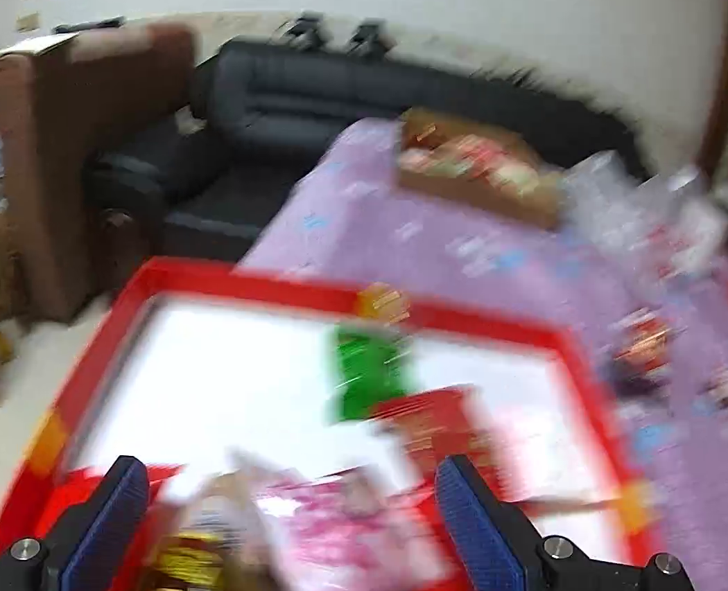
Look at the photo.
From the look of it, the spot at pixel (340, 51) is 142.2 cm from the camera.
The depth of the pink packet at pixel (347, 549) is 9.0 cm.
The spot at pixel (330, 211) is at a depth of 37.2 cm.
The straight-line distance between the pink packet at pixel (347, 549) and the spot at pixel (342, 378) is 11.6 cm.
The range from the camera to the spot at pixel (593, 107) is 147.9 cm.
